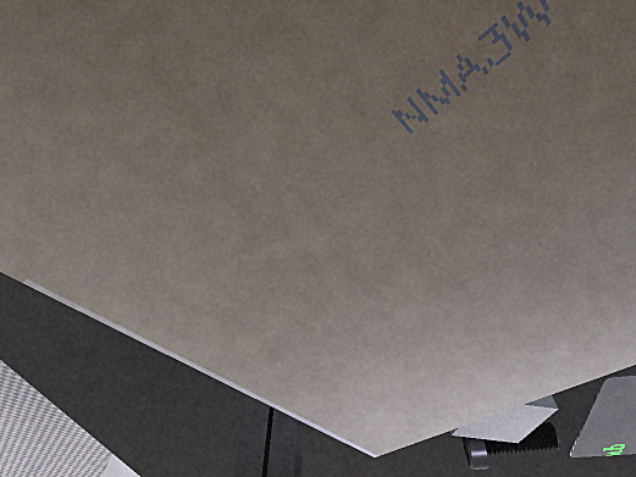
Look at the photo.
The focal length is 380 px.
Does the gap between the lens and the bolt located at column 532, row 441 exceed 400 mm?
nope
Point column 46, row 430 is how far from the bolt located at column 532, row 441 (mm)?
2673 mm
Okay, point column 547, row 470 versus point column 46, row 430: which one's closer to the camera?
point column 547, row 470
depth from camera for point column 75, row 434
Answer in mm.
2143 mm
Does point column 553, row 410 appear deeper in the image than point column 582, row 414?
nope
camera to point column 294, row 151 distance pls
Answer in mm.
12 mm
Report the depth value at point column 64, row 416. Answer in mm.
2010 mm
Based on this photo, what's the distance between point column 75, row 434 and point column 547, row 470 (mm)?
2597 mm
